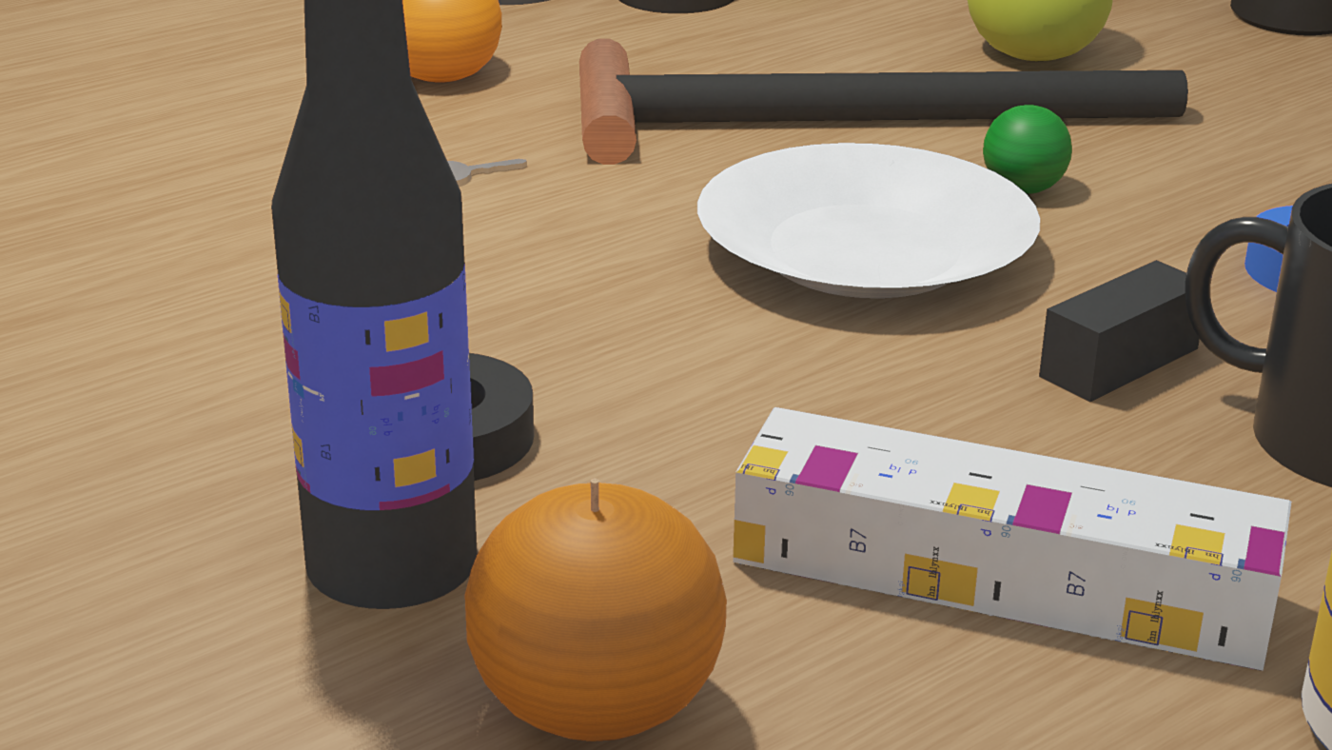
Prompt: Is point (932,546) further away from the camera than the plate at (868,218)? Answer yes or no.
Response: No.

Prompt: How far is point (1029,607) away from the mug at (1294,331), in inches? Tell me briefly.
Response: Roughly 6.4 inches.

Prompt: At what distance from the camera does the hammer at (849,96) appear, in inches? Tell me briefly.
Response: 41.0 inches, roughly.

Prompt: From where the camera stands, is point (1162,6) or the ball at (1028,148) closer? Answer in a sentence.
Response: It looks like the ball at (1028,148) is nearer.

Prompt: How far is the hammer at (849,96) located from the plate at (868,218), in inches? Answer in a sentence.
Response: I get 4.7 inches.

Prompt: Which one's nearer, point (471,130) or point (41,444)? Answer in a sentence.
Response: Point (41,444) is nearer the lens.

